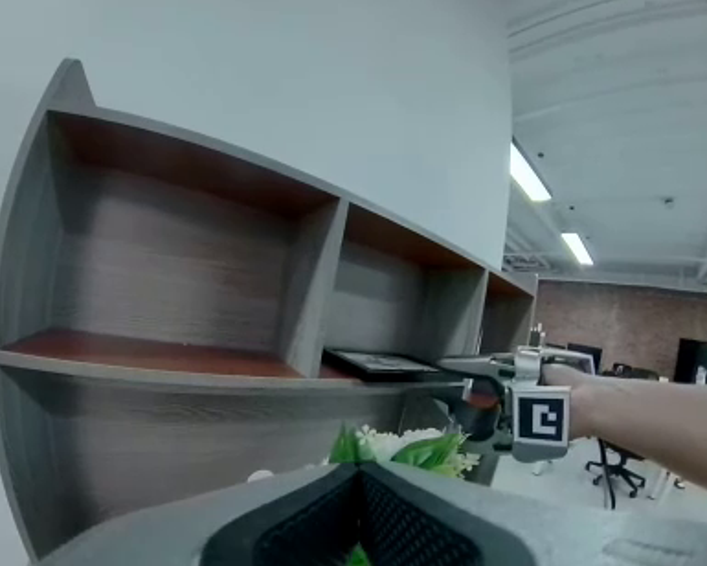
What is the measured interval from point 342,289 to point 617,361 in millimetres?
5212

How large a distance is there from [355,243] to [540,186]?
2.296 m

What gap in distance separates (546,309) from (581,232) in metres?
1.592

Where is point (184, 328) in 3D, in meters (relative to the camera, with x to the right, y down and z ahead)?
(-0.219, 0.053, 0.326)

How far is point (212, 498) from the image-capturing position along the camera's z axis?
6.7 centimetres

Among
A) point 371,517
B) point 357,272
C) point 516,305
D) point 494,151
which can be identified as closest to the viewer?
point 371,517

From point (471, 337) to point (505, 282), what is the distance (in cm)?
16.0

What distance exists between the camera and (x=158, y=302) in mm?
310

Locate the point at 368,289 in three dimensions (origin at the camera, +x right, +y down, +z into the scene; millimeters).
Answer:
(26, 11, 498)

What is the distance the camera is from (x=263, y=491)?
0.075 meters

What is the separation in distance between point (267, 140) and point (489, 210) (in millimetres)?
611

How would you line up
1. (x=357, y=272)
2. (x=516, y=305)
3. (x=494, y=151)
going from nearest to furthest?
1. (x=357, y=272)
2. (x=516, y=305)
3. (x=494, y=151)

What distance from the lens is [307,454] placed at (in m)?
0.424

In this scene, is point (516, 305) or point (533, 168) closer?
point (516, 305)

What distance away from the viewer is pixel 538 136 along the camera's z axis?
81.04 inches

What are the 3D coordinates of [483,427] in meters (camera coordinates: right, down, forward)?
(0.137, 0.148, 0.246)

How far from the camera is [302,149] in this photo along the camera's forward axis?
1.394 ft

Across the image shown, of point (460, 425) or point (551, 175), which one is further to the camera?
point (551, 175)

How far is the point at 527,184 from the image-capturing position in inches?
80.56

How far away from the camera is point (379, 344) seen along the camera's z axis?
1.682ft

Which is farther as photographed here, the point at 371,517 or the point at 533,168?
the point at 533,168

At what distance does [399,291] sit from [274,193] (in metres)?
0.306

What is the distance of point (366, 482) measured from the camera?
88 mm
